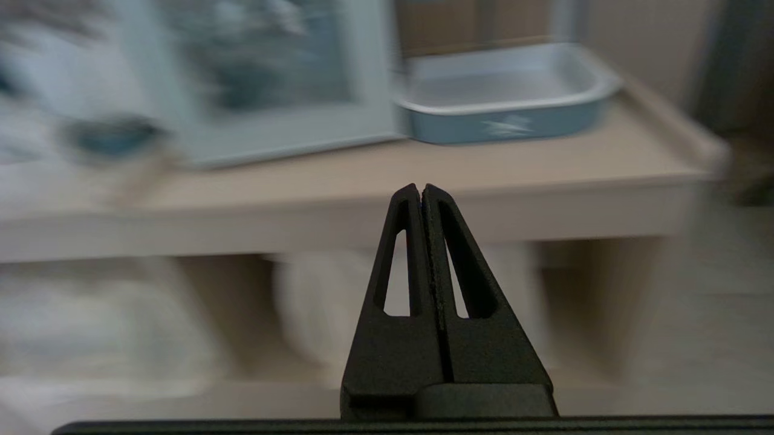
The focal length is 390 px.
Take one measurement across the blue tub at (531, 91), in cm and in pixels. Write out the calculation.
True span: about 34.3 cm
Edge pixels: (400, 105), (619, 83)
Span in the image = sqrt((619 - 400)^2 + (105 - 83)^2) = 220 px
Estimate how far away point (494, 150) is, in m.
0.60
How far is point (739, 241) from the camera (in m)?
1.53
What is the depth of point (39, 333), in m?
0.99
